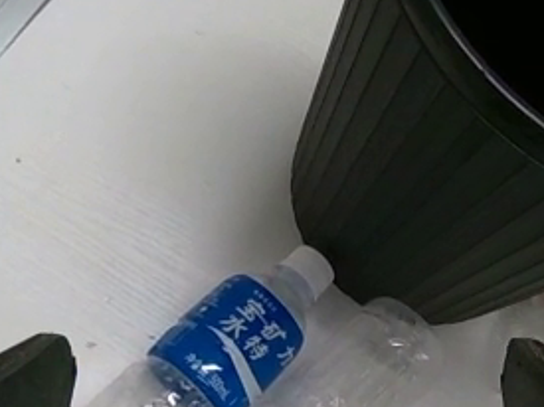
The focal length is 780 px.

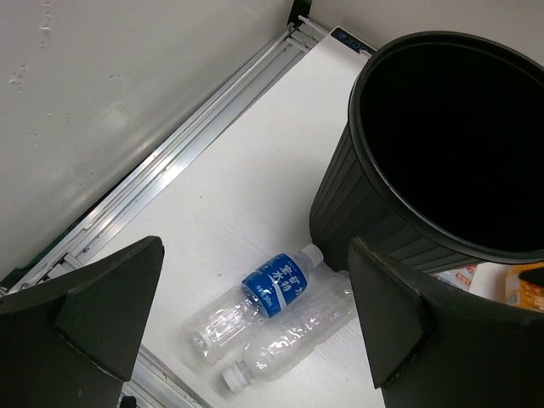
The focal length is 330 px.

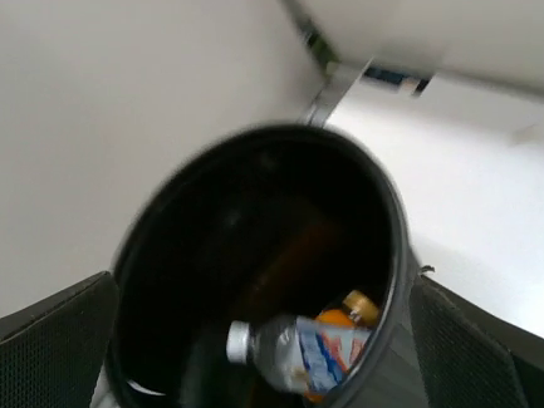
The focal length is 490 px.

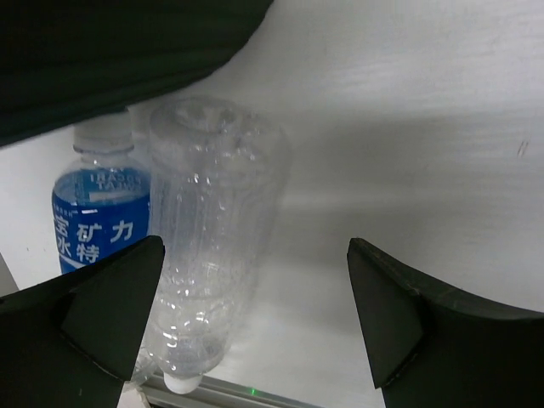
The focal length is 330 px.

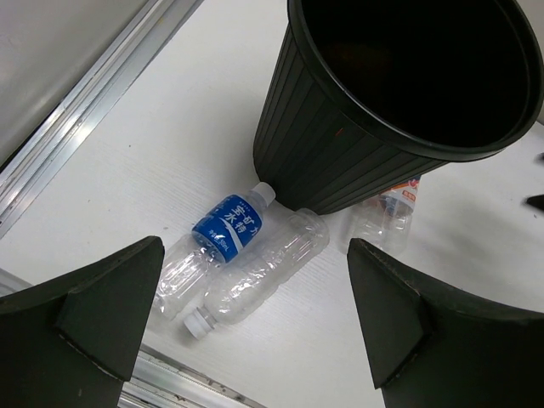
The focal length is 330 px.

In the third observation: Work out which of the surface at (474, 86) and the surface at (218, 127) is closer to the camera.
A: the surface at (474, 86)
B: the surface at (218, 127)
A
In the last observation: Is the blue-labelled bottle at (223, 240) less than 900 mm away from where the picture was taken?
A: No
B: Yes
B
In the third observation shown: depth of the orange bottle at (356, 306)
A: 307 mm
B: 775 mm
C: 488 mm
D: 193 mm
C
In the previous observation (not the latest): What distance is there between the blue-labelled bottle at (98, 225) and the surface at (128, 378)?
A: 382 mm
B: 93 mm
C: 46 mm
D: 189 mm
B
